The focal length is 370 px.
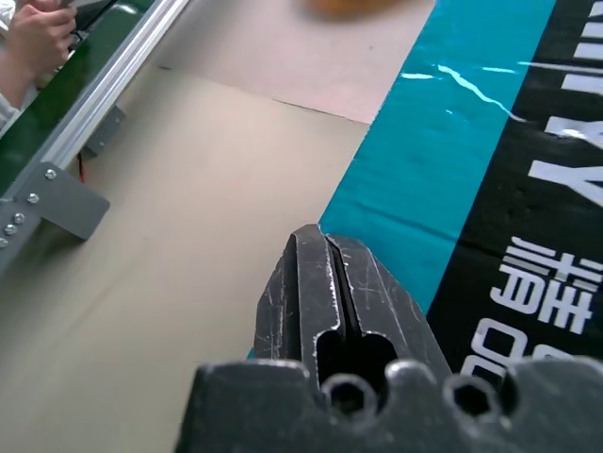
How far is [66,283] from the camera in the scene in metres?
0.302

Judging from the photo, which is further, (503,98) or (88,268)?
(88,268)

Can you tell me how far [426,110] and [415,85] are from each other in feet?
0.041

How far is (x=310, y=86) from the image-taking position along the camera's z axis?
0.983 ft

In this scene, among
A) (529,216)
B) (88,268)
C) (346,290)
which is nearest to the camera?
(346,290)

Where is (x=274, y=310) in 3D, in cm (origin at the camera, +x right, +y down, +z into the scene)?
(-0.4, 1.5, 6.8)

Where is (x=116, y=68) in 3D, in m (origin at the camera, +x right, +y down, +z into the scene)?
(-0.162, -0.142, 0.332)

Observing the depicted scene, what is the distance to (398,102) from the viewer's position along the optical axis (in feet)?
0.411

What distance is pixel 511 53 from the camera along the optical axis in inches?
4.90

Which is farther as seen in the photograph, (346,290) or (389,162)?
(389,162)

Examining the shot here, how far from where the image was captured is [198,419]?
0.146ft

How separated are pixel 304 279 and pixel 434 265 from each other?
0.048m

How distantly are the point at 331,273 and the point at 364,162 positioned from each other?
0.058m

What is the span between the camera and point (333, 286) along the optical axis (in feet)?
0.225

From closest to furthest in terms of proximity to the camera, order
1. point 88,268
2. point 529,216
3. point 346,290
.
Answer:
point 346,290 < point 529,216 < point 88,268

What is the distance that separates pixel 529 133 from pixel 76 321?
30.0 centimetres

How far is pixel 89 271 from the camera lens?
297 mm

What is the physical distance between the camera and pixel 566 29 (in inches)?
4.84

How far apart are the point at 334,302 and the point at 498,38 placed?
0.119 metres

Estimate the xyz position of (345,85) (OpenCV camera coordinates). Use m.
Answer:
(0.037, -0.106, 0.281)

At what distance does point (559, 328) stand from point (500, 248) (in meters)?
0.024

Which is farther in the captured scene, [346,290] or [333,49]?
[333,49]

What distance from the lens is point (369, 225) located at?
11.3 cm
